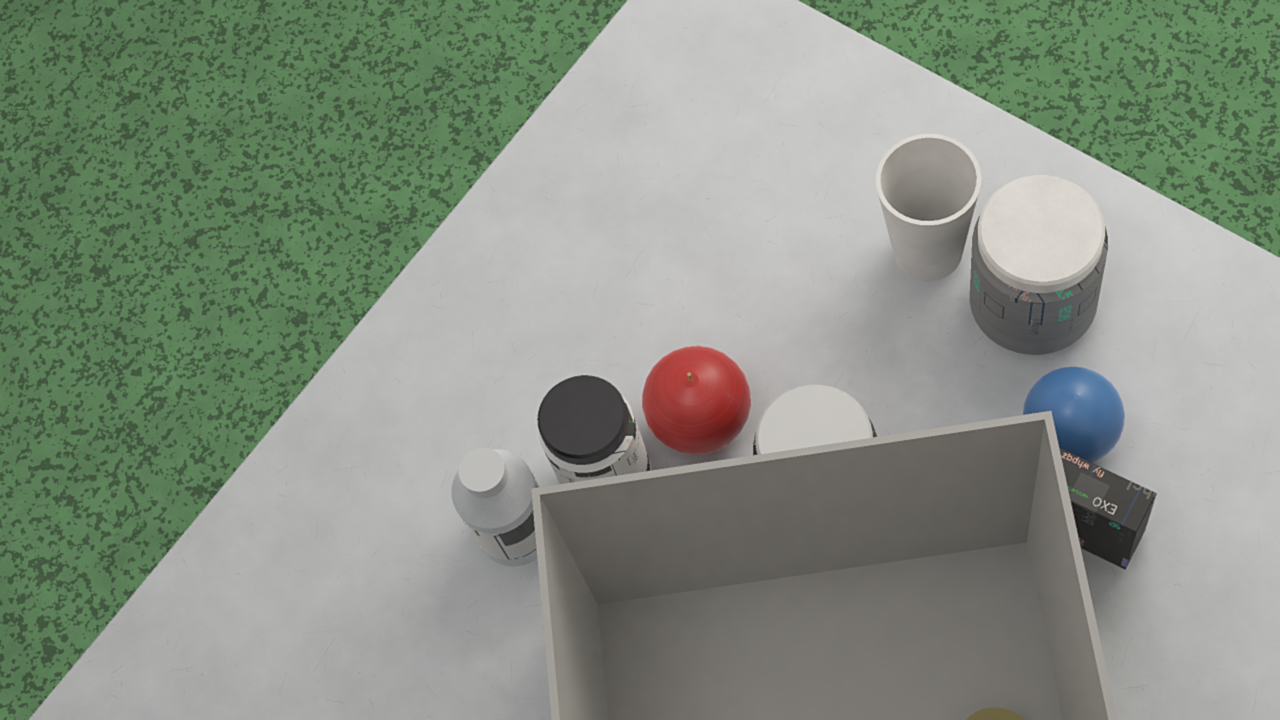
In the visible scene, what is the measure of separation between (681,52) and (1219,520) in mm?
533

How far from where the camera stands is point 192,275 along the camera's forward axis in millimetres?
2172

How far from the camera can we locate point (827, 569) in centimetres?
129.7

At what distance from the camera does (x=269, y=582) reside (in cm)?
135.4

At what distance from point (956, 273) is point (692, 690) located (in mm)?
354

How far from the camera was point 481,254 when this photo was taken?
1.439 metres

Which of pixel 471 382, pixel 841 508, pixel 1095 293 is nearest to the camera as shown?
pixel 841 508

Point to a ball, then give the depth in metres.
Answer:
[1080,410], 1.256 metres

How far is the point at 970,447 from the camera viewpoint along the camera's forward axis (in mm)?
1121

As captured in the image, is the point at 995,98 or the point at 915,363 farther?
the point at 995,98

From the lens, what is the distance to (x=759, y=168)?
143.7 centimetres

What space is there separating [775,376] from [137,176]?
112.4 centimetres

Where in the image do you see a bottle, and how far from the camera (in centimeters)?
[497,504], 125.3 centimeters

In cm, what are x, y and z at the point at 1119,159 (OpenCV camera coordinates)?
(51.4, -21.5, 207.5)

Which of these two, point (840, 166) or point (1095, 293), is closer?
point (1095, 293)

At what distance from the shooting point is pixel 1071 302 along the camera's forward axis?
4.177 ft

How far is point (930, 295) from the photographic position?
1.376 meters

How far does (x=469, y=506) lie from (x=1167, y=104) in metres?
1.141

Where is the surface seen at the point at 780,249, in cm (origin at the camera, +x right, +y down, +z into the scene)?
(10.2, -8.0, 140.7)
